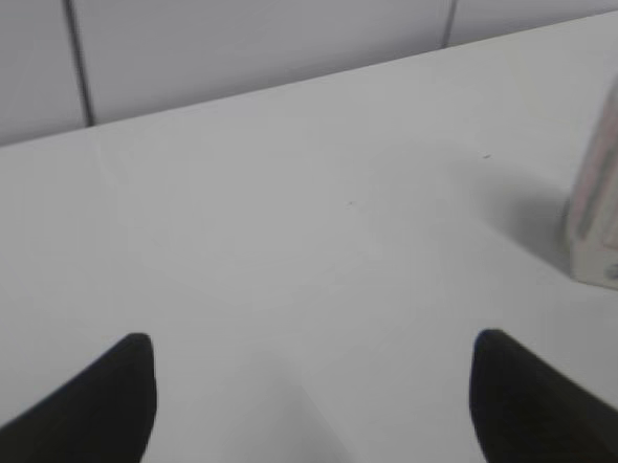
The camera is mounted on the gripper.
[request] Check: pixel (x=145, y=392) nearer than 27 cm to camera? (Y/N)
[reply] Y
[request] Check: pixel (x=238, y=9) nearer than 62 cm to camera? (Y/N)
[reply] Y
[request] Check: pixel (x=257, y=3) nearer than 23 cm to camera? (Y/N)
[reply] N
[request] Check: pixel (x=98, y=265) nearer than 10 cm to camera? (Y/N)
[reply] N
[request] Check: pixel (x=295, y=159) nearer than 73 cm to camera? (Y/N)
[reply] Y
[request] Check: pixel (x=35, y=427) nearer than 4.4 cm to camera? (Y/N)
[reply] N
